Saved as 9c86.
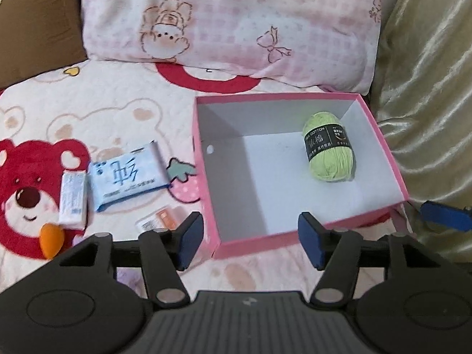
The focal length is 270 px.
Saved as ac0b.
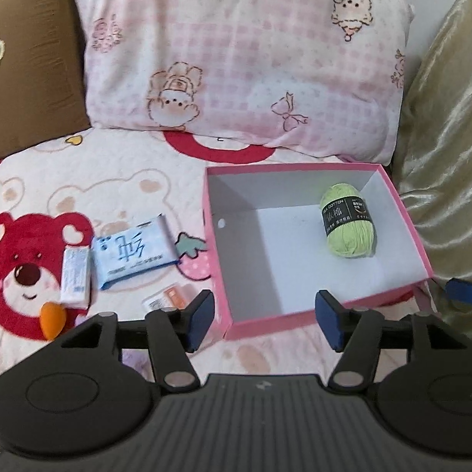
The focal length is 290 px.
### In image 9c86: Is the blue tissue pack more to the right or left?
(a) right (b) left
b

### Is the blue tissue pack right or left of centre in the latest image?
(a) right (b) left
b

